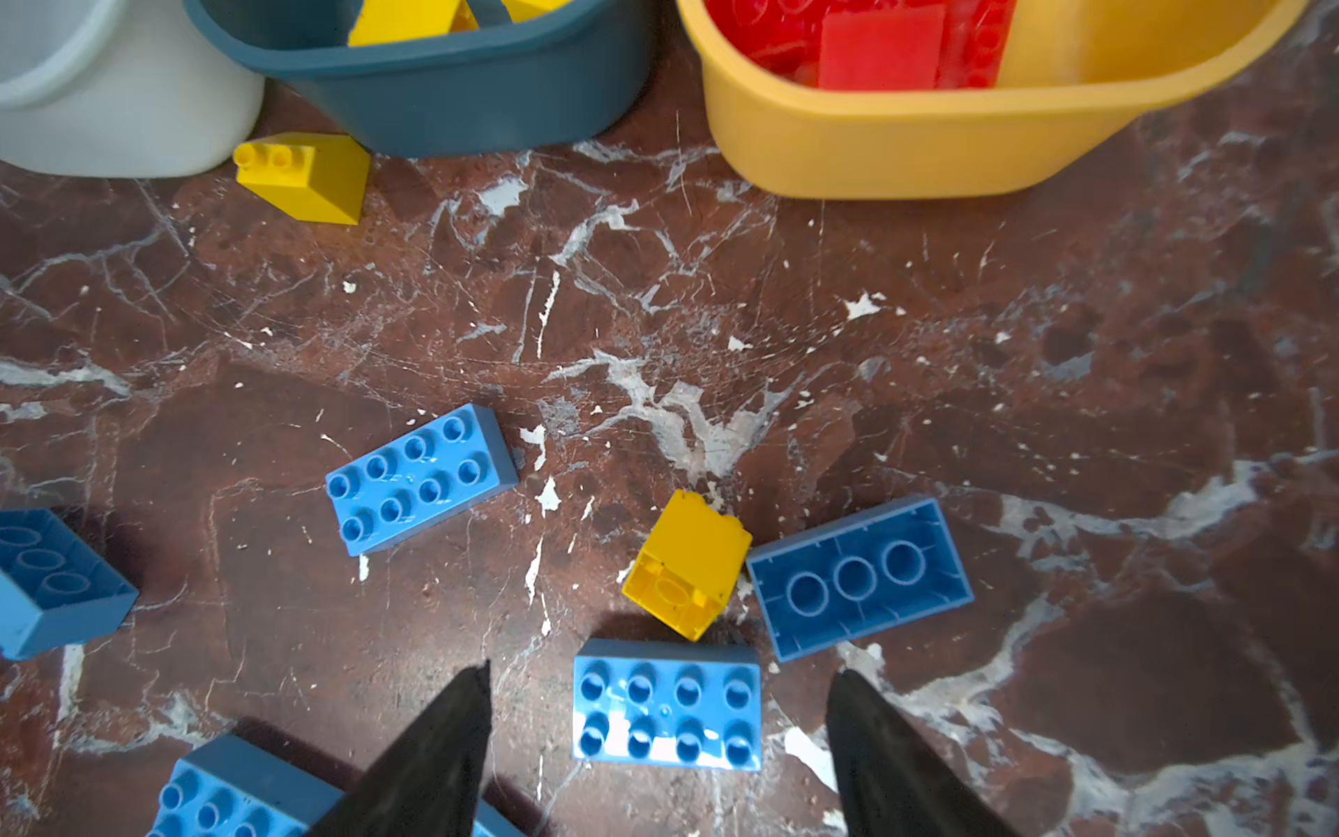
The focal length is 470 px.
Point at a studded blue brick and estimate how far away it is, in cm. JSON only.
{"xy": [862, 573], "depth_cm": 15.7}
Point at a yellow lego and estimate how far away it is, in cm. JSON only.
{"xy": [690, 559], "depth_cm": 15.6}
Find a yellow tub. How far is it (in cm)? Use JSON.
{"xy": [1099, 59], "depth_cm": 17.2}
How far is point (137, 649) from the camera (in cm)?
20.4
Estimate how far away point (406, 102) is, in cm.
16.4
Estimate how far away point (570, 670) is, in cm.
18.3
